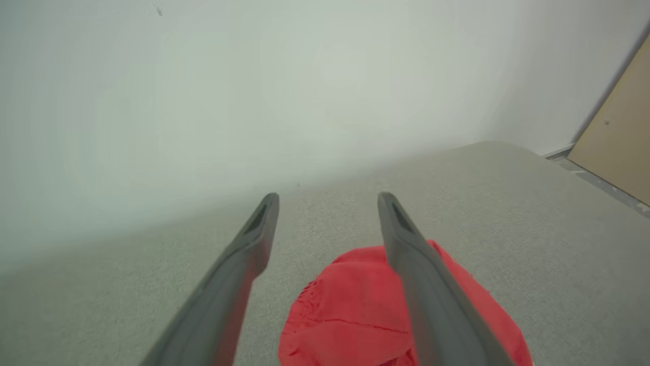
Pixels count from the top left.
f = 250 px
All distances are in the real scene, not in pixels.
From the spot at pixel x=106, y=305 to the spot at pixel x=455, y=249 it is 0.418 m.
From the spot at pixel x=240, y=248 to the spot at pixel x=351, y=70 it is 0.478 m.
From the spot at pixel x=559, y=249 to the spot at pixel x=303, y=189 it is 0.465 m.
